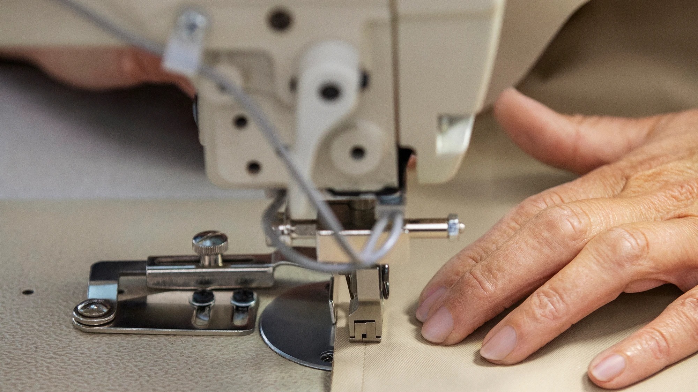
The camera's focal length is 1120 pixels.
* **the mounting screw at (93, 311) to the round metal plate at (301, 325) straight line (m):** 0.068
* **sensor-to-shiny chrome part at (157, 306) distance (m):** 0.381
* **the mounting screw at (93, 311) camera range (m):** 0.370
* **the shiny chrome part at (157, 306) / the point at (109, 144) distance (m):** 0.182
